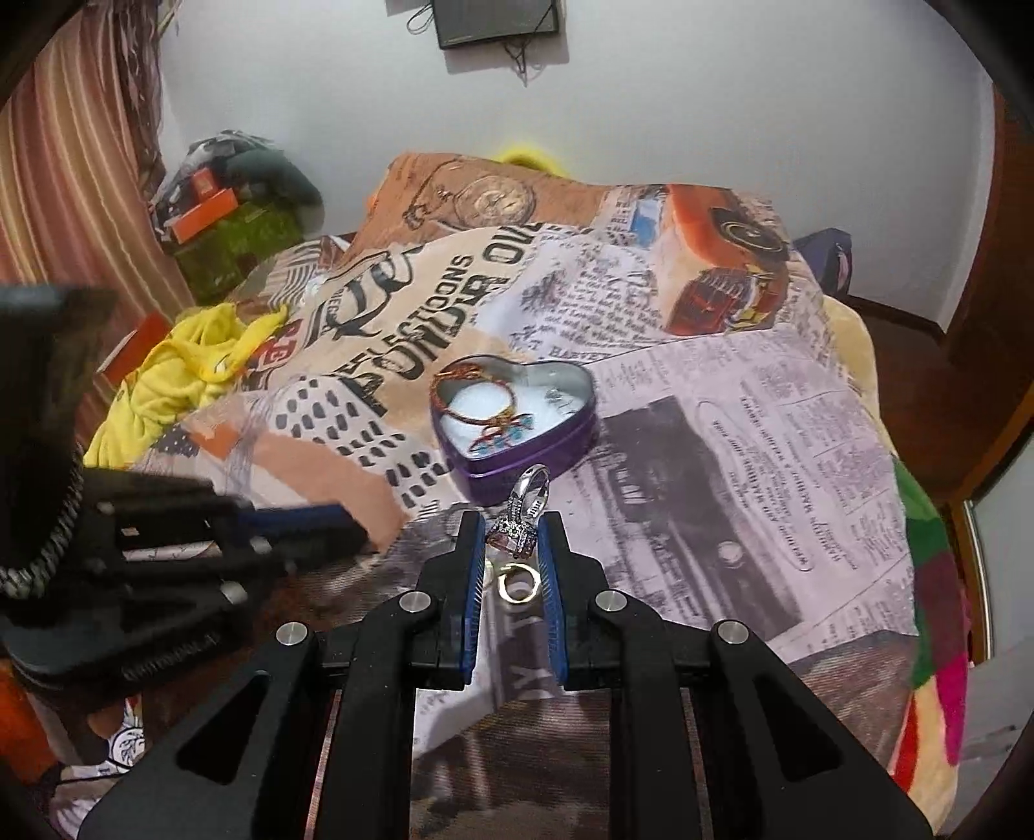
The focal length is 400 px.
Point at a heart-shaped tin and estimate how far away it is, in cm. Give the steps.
Position in the image: (550, 398)
Edge pixels: (441, 446), (592, 385)
Size in pixels = √((592 − 441)² + (446 − 385)²) = 163 px
Physical size ≈ 9.3 cm
Depth = focal length × physical size / size in pixels = 400 × 9.3 / 163 = 22.8 cm
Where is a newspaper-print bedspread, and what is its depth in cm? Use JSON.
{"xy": [734, 485], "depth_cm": 19.2}
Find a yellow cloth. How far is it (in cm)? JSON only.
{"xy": [192, 369], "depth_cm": 48.0}
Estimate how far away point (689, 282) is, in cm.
32.8
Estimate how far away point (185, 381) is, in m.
0.474
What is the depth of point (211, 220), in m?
1.032
